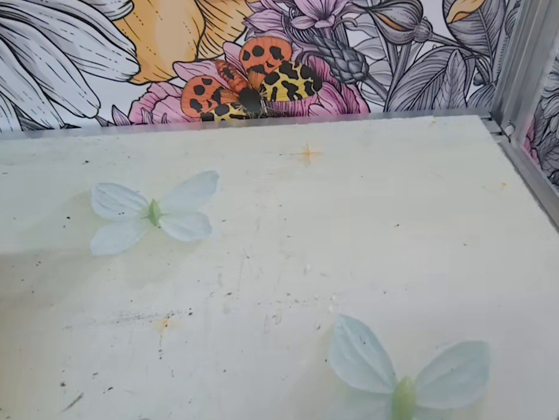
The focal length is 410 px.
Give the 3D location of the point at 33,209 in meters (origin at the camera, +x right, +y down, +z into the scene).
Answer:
(-0.194, -0.001, 0.376)

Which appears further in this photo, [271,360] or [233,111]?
[233,111]

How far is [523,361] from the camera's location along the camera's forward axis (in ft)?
0.777

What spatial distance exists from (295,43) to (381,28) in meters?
0.093

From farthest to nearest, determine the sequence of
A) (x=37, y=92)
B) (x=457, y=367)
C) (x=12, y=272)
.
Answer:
(x=37, y=92), (x=12, y=272), (x=457, y=367)

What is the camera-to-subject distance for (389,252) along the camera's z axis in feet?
1.016

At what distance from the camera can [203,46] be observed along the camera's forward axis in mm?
430

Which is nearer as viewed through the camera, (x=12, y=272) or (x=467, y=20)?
(x=12, y=272)

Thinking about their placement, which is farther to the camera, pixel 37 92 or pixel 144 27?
pixel 37 92

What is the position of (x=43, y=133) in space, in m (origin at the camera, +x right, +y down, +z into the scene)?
(-0.240, -0.076, 0.482)

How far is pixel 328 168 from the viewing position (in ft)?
1.262

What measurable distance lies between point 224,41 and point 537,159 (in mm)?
379

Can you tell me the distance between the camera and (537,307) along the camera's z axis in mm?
262

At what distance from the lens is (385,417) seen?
0.227 m

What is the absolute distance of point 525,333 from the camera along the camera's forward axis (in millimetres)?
249

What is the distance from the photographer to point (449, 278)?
286 mm

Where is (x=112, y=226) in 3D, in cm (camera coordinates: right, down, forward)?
(-12.8, 1.2, 35.5)

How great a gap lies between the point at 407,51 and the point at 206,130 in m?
0.233

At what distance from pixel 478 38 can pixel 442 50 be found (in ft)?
0.142

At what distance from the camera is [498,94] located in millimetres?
455

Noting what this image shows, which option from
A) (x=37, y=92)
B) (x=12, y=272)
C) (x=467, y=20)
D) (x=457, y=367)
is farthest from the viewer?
(x=37, y=92)

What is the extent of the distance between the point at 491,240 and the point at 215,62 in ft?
1.053

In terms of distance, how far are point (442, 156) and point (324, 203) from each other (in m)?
0.136
